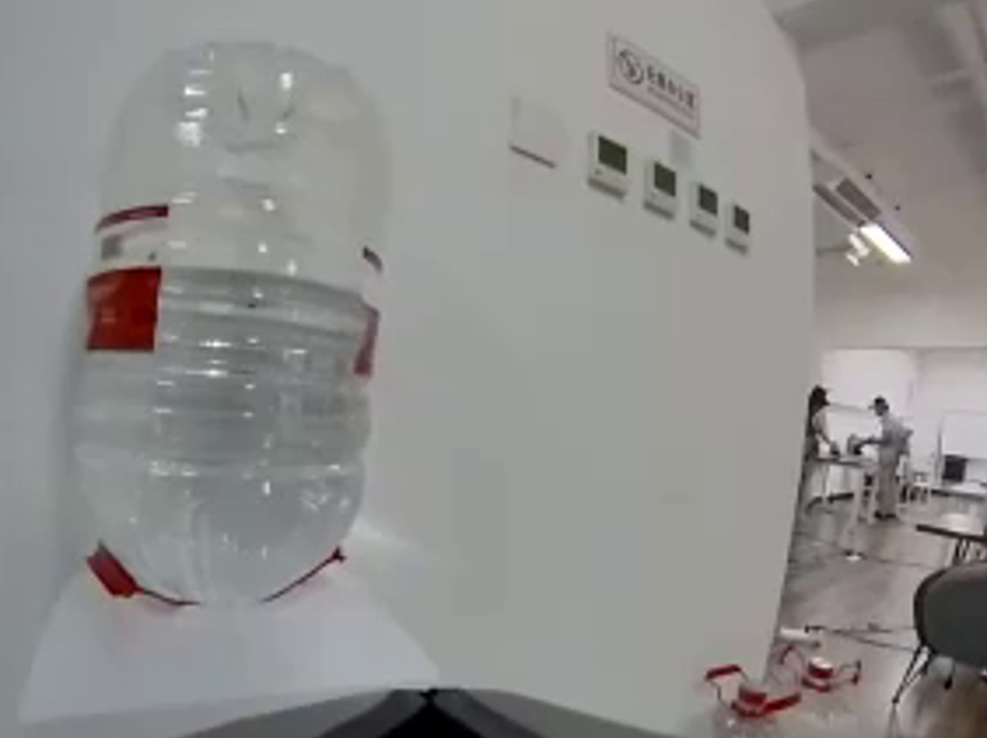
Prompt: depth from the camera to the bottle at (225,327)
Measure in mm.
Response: The camera is 345mm from the bottle at (225,327).

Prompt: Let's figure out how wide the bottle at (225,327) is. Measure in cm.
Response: About 21.8cm across.

